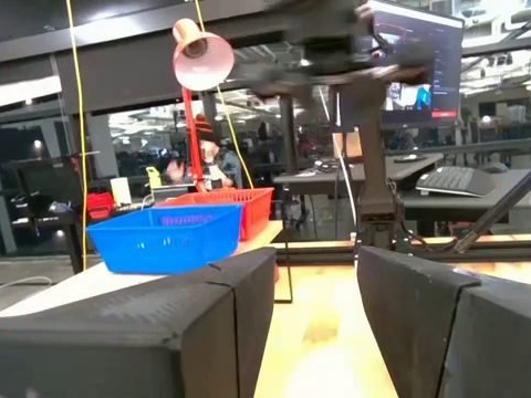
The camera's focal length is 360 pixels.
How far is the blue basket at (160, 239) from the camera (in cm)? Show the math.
True span ≈ 17.3 cm
Edges: (95, 244), (238, 236)
Span in the image = √((238 − 95)² + (244 − 236)²) = 143 px
Distance = focal length × true span ÷ span in the image = 360 × 17.3 ÷ 143 = 43.6 cm
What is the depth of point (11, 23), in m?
3.621
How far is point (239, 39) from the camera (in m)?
3.545
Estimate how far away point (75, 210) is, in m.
2.761
